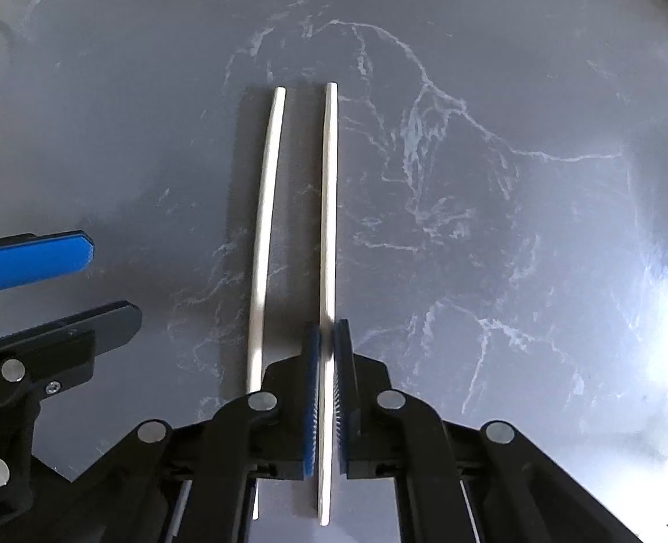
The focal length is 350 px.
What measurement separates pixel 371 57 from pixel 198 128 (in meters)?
0.072

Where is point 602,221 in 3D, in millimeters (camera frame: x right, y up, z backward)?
(121, 20, -124)

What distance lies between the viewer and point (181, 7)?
11.3 centimetres

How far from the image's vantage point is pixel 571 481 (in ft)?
0.165

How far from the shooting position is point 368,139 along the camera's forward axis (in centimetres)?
12.1

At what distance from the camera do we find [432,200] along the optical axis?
123 mm

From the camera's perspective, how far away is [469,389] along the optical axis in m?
0.133

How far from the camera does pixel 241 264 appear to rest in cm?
12.6

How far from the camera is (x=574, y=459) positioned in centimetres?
13.9

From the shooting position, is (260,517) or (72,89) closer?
(72,89)

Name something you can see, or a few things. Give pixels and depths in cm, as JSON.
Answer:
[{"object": "table", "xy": [527, 37], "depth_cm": 11.4}]

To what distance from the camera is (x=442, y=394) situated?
0.133m

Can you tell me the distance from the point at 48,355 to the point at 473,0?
0.665 ft

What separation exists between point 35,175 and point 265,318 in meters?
0.136

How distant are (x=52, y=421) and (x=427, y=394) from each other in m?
0.199

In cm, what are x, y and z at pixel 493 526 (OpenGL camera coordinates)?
(3.2, -5.2, -5.2)

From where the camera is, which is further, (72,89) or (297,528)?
(297,528)
